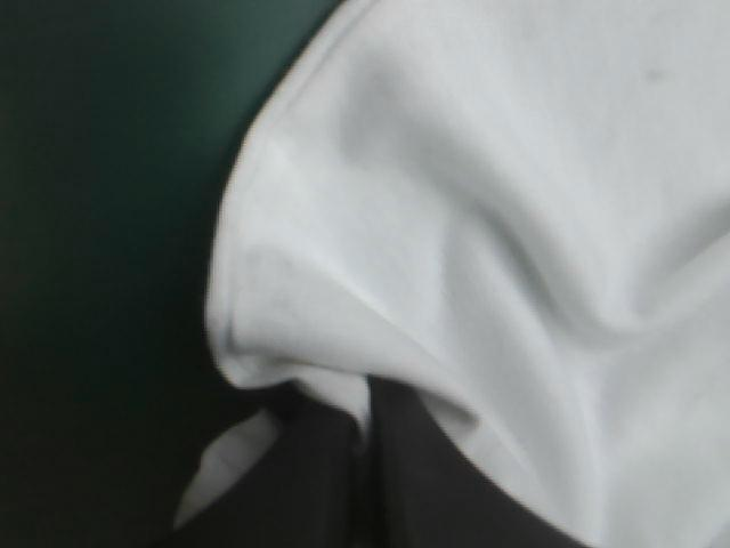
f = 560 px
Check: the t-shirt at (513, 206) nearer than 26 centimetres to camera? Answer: yes
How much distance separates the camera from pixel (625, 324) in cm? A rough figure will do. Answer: 14
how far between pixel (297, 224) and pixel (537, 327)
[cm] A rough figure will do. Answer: 6
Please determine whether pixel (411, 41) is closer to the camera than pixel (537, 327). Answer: yes
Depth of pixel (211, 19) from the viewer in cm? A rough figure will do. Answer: 9
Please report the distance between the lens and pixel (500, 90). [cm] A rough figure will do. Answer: 11
